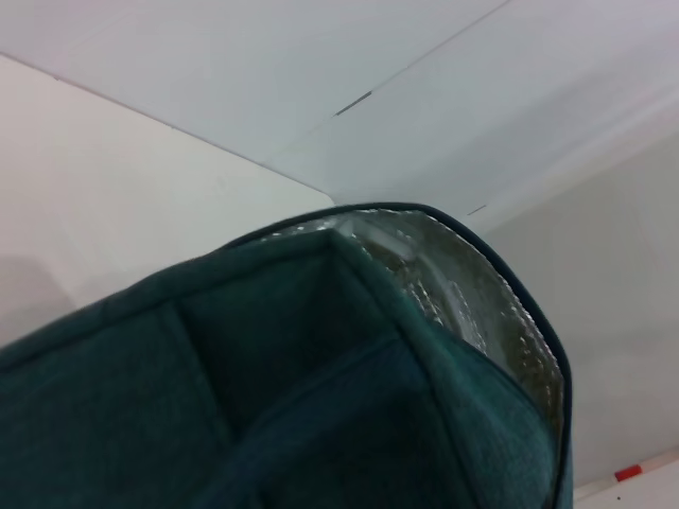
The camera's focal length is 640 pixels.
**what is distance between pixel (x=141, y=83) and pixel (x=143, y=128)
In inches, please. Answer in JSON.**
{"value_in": 1.6}

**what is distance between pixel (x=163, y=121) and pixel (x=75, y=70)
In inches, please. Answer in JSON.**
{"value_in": 4.2}

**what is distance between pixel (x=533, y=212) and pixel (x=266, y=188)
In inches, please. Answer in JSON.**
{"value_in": 36.2}

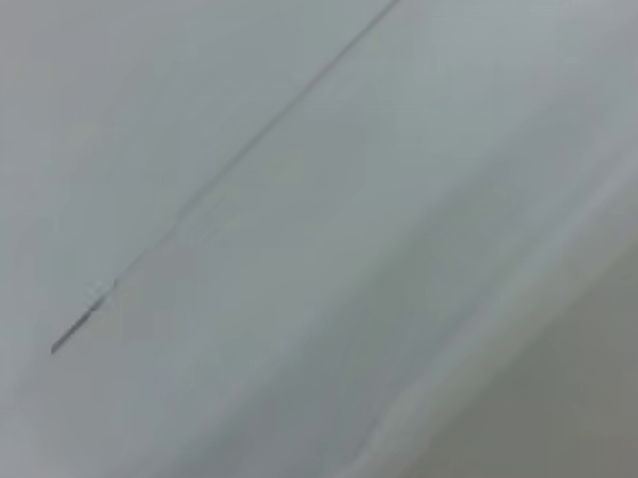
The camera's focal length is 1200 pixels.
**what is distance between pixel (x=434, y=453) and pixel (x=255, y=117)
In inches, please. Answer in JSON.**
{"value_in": 37.4}

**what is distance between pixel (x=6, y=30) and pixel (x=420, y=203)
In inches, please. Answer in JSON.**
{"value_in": 18.9}

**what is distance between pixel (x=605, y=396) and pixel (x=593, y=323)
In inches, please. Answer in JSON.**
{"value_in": 3.6}

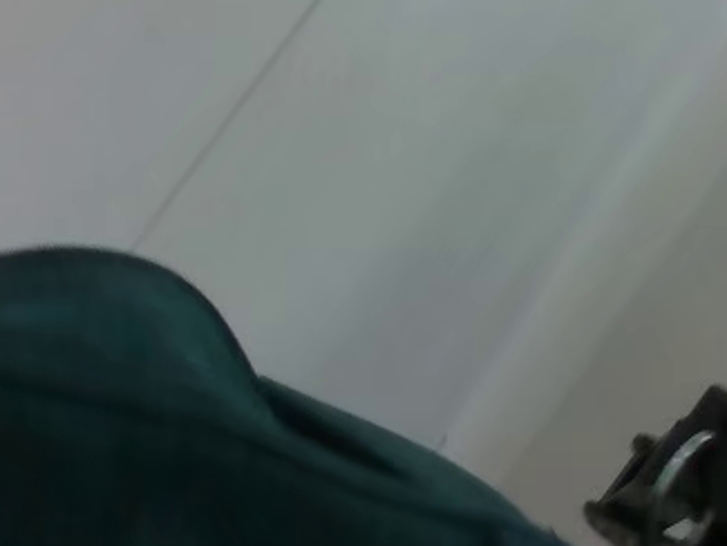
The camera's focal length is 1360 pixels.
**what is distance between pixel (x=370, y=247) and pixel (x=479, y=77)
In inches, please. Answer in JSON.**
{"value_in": 5.6}

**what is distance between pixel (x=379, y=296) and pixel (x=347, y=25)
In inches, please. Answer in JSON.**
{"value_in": 12.1}

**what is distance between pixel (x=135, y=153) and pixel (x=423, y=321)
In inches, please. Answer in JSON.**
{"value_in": 18.8}

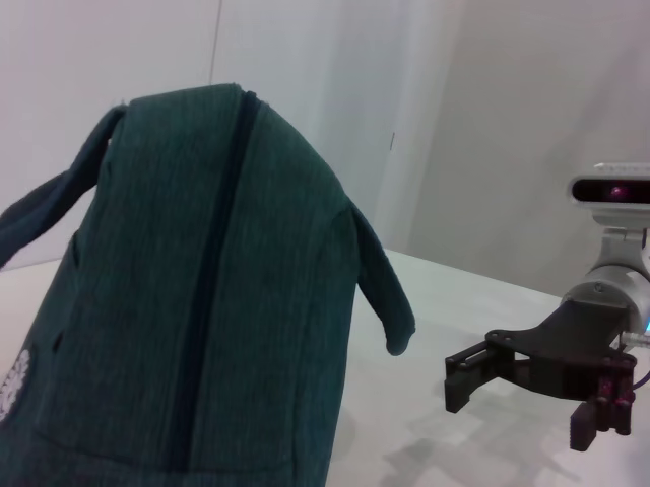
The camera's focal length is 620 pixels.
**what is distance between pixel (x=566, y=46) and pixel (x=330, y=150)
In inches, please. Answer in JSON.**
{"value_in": 28.5}

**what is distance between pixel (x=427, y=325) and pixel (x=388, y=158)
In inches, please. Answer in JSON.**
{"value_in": 28.9}

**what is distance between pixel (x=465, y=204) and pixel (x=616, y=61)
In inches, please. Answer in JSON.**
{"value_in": 18.1}

